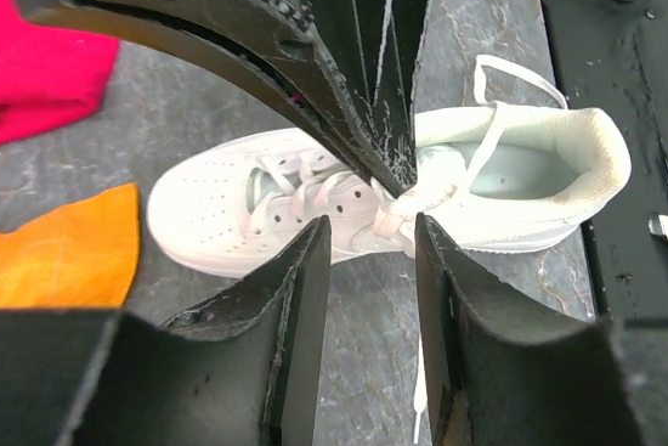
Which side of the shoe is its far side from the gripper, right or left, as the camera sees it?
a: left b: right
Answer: b
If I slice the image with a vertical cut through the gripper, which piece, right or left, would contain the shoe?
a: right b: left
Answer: a
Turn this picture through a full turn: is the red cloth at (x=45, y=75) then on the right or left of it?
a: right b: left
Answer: b
